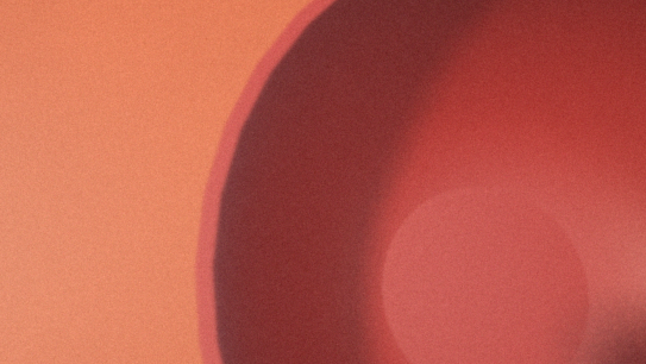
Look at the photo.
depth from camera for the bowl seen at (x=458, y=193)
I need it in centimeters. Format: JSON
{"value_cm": 17.9}
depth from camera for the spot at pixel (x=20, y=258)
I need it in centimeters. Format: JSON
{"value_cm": 16.4}
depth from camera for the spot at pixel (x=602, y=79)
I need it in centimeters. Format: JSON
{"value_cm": 16.7}
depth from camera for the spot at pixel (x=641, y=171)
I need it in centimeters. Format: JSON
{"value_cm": 17.4}
